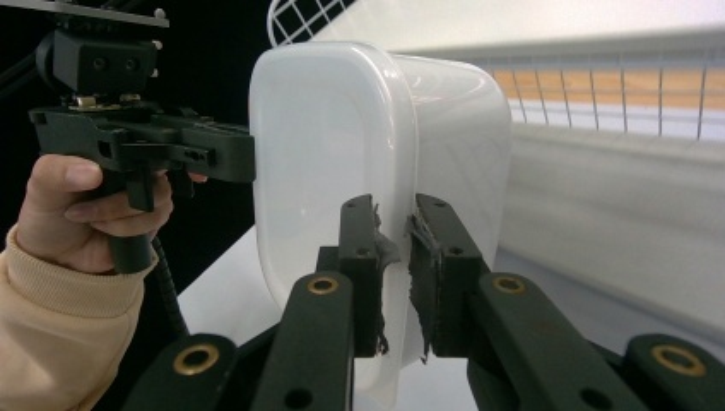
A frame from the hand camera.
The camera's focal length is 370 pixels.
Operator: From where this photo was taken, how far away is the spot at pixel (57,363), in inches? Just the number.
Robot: 10.2
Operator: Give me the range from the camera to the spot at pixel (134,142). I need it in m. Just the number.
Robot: 0.188
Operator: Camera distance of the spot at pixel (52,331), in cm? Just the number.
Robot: 24.7
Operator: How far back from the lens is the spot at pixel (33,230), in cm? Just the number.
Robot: 22.3
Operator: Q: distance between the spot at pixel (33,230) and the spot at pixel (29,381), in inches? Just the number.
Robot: 4.6
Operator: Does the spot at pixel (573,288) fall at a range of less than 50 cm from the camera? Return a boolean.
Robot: true
